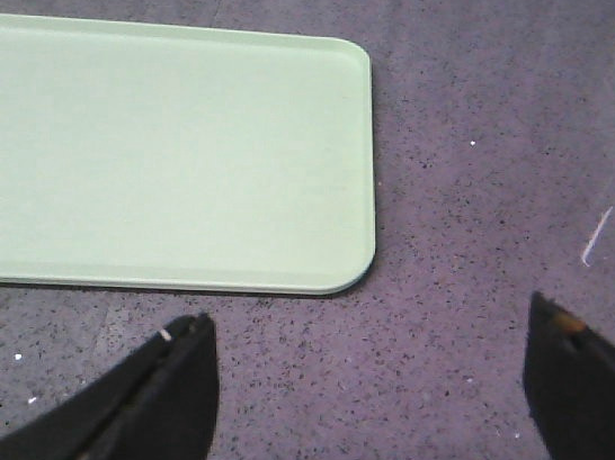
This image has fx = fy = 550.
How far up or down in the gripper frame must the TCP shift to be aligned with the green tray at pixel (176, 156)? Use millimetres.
Down: 37 mm

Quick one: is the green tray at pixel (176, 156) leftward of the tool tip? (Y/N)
Y

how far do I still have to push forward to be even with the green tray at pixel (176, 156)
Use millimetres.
About 272 mm

